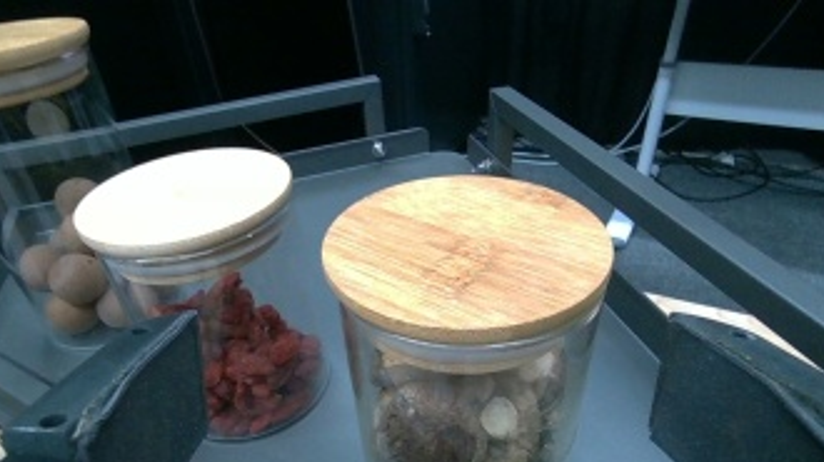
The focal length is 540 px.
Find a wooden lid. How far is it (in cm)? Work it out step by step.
Pixel: (468, 258)
Endpoints: (323, 259), (610, 259)
Apparent size = 610 − 323 = 287 px
Physical size ≈ 6.4 cm
Distance = focal length × physical size ÷ apparent size = 540 × 6.4 ÷ 287 = 12.0 cm
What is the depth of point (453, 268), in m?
0.120
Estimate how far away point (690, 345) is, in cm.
8.4
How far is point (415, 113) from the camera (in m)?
1.553
